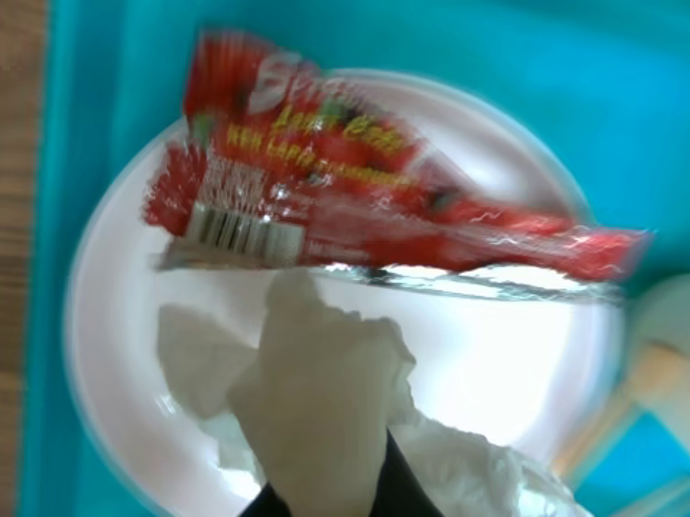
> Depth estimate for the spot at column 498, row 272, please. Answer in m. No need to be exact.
0.16
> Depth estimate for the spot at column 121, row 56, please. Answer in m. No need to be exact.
0.16
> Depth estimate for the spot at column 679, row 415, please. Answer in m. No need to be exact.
0.17
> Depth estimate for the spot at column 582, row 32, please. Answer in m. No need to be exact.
0.16
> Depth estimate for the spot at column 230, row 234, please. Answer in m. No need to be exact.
0.15
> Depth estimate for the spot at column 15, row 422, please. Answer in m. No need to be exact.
0.19
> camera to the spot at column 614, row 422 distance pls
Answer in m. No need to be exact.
0.21
